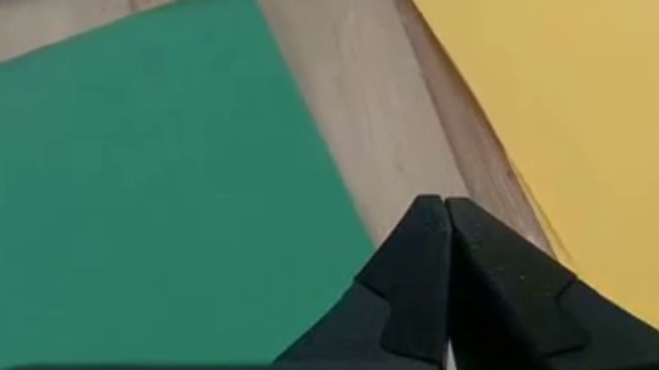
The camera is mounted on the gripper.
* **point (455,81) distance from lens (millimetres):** 305
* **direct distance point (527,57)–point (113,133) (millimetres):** 197
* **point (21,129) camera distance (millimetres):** 309
